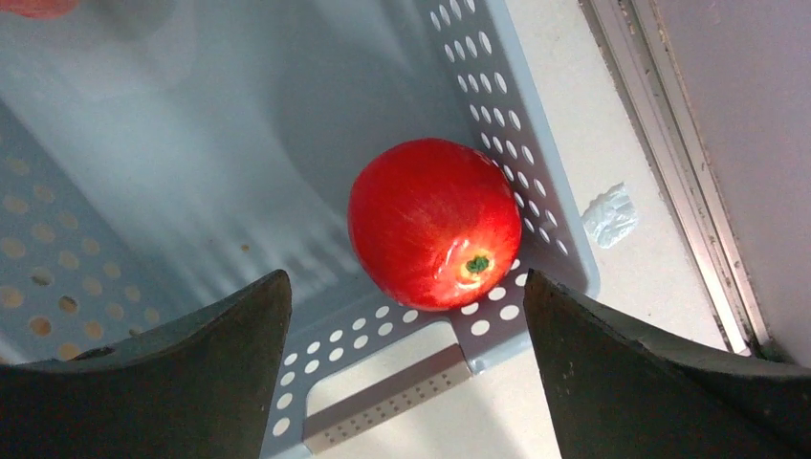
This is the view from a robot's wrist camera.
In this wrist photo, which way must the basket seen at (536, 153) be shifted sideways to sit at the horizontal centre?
left
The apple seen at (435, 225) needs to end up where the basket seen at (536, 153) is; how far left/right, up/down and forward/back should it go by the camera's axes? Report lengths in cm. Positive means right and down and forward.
3.7, -2.7, -1.3
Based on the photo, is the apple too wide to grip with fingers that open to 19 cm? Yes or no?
No
